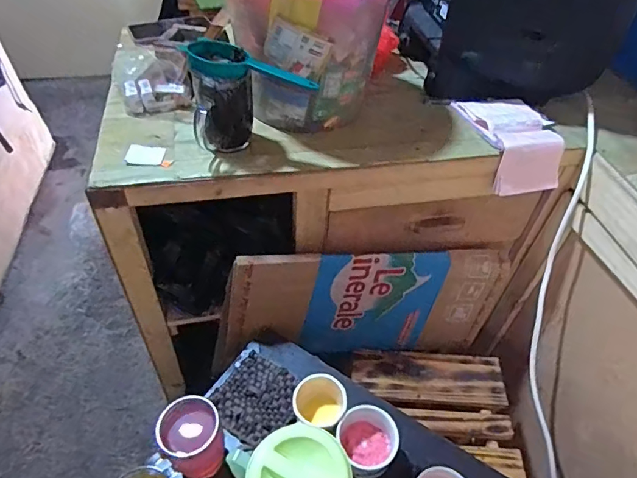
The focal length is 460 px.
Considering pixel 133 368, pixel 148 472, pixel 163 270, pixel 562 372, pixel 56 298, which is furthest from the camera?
pixel 56 298

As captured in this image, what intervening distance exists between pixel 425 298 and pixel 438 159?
0.956 ft

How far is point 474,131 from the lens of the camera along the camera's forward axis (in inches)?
29.62

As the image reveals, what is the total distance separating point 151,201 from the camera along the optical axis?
0.660 metres

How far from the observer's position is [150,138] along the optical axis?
27.71 inches

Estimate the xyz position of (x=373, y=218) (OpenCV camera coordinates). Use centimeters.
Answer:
(9.4, -3.5, 78.2)

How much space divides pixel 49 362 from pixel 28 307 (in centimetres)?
24.6

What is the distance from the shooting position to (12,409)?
57.70 inches

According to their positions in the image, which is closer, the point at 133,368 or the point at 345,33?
the point at 345,33

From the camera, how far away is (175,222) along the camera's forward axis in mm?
753

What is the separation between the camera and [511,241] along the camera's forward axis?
92.8 centimetres

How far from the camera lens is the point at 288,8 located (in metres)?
0.587

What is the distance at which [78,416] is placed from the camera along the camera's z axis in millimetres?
1457

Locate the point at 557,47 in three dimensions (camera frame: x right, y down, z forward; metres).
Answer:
(0.397, -0.318, 0.734)

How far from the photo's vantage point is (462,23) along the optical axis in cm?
73.1

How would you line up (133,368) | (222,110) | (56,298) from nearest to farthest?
(222,110)
(133,368)
(56,298)

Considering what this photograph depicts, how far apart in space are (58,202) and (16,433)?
99.5 centimetres

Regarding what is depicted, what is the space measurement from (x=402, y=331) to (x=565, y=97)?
553 millimetres

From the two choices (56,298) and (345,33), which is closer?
(345,33)

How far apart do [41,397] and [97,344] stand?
8.47 inches

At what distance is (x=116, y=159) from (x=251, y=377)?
39.3 cm

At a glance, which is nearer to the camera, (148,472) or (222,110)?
(148,472)

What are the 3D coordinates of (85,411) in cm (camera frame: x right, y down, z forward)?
(-72.0, 53.3, 146.5)
